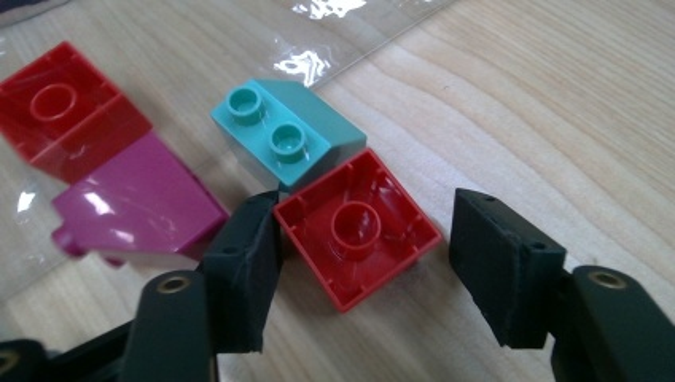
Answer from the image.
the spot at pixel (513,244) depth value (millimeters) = 67
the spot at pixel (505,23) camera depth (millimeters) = 140
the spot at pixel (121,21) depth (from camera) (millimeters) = 142
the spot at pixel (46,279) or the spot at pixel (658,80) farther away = spot at pixel (658,80)
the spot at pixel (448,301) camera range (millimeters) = 102
